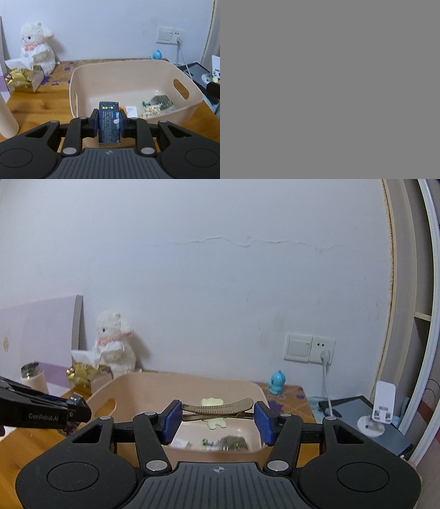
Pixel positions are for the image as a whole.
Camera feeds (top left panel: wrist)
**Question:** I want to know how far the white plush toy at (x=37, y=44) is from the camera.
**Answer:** 17.8 inches

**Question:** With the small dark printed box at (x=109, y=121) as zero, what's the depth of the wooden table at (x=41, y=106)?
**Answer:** 9.9 inches

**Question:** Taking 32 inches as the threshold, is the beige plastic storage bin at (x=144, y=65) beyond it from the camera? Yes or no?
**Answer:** no

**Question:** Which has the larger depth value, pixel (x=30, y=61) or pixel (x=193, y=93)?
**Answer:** pixel (x=30, y=61)

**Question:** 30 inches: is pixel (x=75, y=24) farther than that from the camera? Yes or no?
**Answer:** no

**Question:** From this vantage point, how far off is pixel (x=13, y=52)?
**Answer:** 21.3 inches

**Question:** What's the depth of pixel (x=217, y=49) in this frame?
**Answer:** 25.7 inches

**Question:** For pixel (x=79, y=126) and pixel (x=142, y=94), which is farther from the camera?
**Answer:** pixel (x=142, y=94)

